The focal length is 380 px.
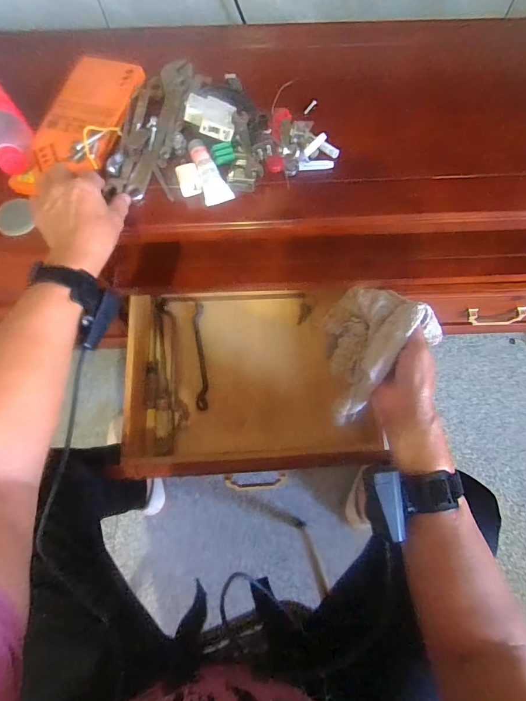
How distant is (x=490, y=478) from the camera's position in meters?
0.893

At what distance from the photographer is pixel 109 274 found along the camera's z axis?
661 mm

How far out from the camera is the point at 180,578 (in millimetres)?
835

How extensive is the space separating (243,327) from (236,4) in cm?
60.9

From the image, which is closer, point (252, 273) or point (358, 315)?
point (358, 315)

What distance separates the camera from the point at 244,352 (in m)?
0.766

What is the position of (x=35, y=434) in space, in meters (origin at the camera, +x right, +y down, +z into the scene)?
(-0.178, 0.065, 0.309)

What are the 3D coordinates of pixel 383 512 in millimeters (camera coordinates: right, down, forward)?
(120, 160, 378)

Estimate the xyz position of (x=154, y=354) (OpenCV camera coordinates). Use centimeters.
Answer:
(-21.2, 0.6, 75.4)

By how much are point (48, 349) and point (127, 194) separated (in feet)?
0.831

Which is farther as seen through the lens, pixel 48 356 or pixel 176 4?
pixel 176 4

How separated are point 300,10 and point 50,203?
652 mm

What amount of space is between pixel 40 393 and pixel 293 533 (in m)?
0.696

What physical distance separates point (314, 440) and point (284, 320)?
9.73 inches

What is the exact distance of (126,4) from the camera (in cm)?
69.8

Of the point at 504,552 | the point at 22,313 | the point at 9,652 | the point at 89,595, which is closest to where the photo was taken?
the point at 9,652

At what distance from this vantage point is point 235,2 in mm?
676

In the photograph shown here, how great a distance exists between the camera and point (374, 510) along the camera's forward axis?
38.4cm

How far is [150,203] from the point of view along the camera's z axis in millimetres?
501

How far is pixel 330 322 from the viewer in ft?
1.625

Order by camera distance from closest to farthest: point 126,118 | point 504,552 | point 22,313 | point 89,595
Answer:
1. point 22,313
2. point 89,595
3. point 126,118
4. point 504,552

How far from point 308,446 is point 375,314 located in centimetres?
32.3

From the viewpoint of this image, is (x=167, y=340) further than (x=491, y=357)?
No
